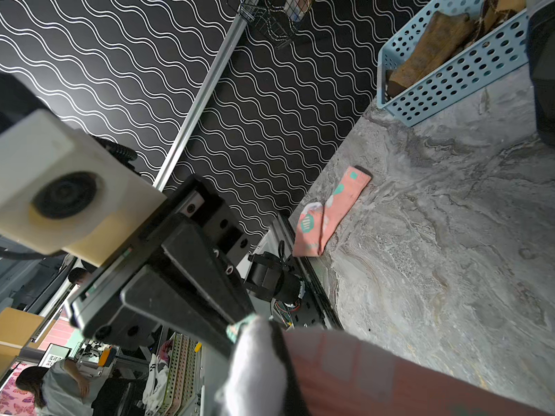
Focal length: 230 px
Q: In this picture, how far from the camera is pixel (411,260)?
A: 15 inches
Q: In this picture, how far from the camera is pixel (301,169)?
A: 31 inches
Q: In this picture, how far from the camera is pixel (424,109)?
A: 18 inches
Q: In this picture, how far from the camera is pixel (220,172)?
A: 29 inches
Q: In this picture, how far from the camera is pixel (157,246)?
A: 5 inches
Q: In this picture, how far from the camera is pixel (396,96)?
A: 18 inches
